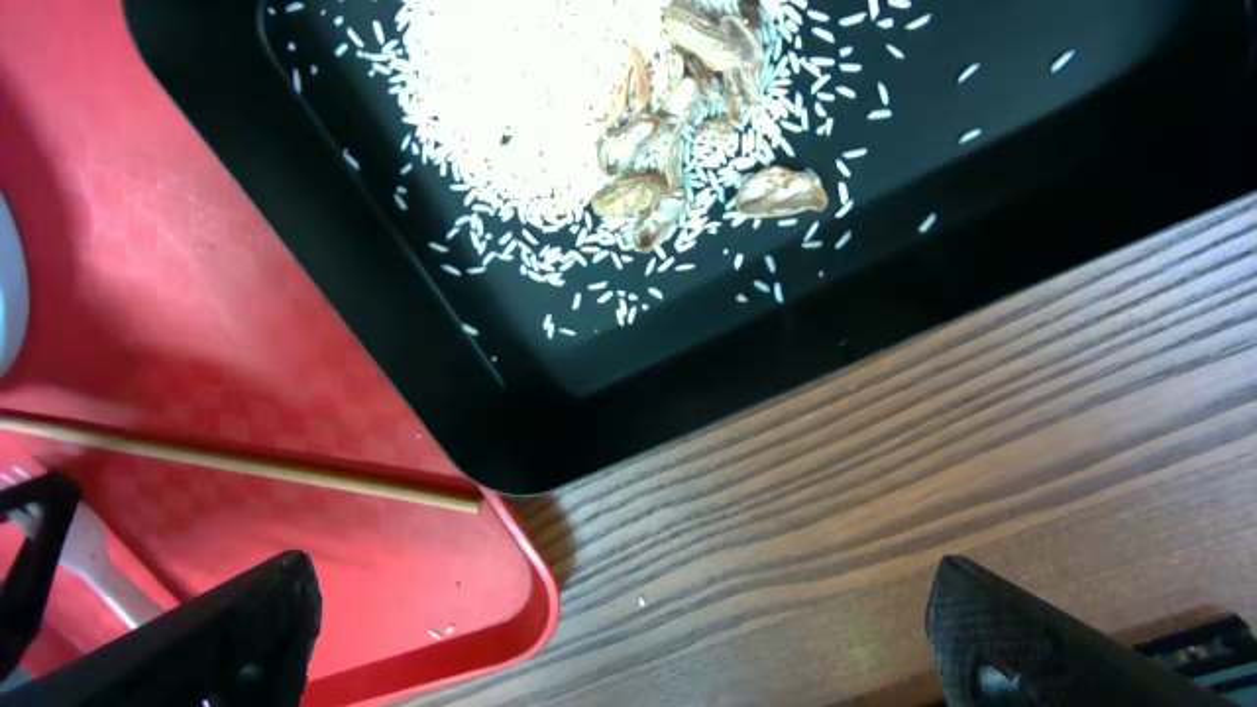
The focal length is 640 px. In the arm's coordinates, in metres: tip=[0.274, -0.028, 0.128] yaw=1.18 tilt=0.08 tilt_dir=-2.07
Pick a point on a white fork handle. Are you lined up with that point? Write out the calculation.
White fork handle: pixel (132, 605)
Going straight down, the gripper lands at: (658, 292)
Gap right in the picture ≈ -0.264 m
Gap up in the picture ≈ -0.181 m
Picture right, in the arm's axes = (cos(yaw), sin(yaw)) = (cos(1.18), sin(1.18)) = (0.381, 0.925)
Picture up, in the arm's axes = (-sin(yaw), cos(yaw)) = (-0.925, 0.381)
Move = gap right × picture right + gap up × picture up = -0.264 × (0.381, 0.925) + (-0.181) × (-0.925, 0.381) = (0.067, -0.313) m
New position = tip + move = (0.274, -0.028) + (0.067, -0.313) = (0.341, -0.341) m
Length of the move = √(0.067² + (-0.313)²) = 0.320 m
Lined up (within 0.02 m)? 0.320 ≥ 0.02, so no
